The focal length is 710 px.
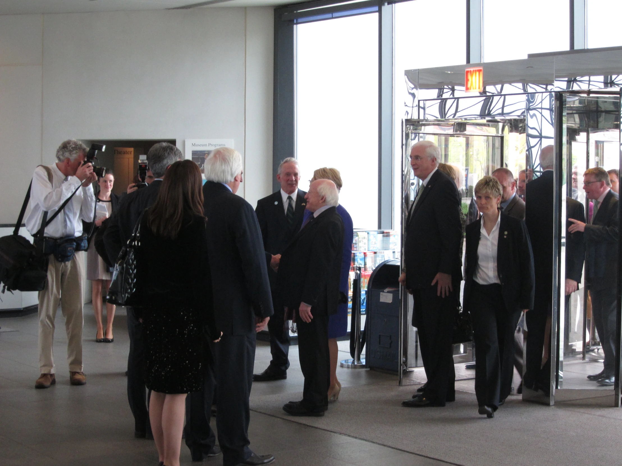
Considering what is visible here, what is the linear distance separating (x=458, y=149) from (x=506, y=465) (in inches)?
114

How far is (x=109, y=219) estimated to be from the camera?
14.5 ft

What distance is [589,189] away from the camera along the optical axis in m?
4.95

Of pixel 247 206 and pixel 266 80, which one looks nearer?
pixel 247 206

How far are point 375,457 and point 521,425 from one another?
1.16m

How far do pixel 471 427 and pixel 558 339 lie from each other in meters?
1.09

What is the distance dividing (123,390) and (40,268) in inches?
42.4

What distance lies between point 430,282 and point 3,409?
293 centimetres

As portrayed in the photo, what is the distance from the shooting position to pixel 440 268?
4.66 metres

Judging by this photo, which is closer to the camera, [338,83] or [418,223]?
[418,223]

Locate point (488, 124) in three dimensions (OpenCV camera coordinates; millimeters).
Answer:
(1410, -866, 5602)

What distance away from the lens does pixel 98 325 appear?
7.29 meters

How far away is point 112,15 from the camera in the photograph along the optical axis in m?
10.4

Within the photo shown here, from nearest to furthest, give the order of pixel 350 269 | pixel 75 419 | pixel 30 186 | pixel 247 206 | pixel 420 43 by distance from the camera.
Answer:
pixel 247 206
pixel 75 419
pixel 30 186
pixel 350 269
pixel 420 43

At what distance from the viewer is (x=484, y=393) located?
4562 mm

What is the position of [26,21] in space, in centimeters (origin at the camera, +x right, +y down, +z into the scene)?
(-419, -312, 1039)

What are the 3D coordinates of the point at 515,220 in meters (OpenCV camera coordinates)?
(1.36, -0.09, 4.70)

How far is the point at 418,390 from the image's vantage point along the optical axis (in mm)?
5004

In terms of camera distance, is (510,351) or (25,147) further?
(25,147)

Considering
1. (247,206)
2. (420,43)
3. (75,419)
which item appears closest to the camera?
(247,206)

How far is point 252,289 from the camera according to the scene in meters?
3.36

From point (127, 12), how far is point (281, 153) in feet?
10.1

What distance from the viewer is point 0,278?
16.5ft
